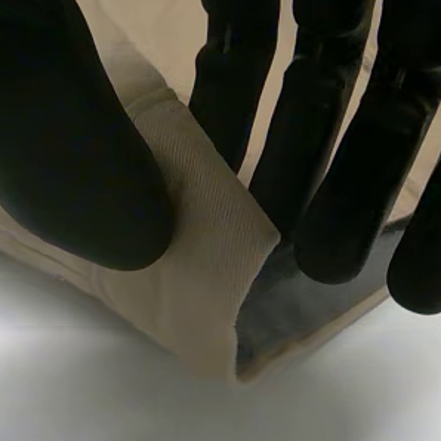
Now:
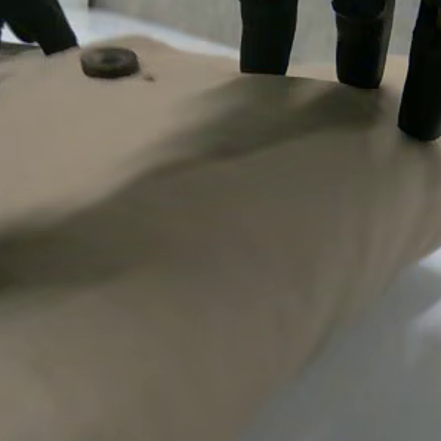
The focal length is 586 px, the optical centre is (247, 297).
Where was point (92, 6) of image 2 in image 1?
out of view
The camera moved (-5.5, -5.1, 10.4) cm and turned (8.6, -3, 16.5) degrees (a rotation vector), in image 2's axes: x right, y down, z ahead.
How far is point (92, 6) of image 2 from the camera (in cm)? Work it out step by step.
Match in image 1: out of view, so can't triangulate
Depth by eye ≈ 83.6 cm
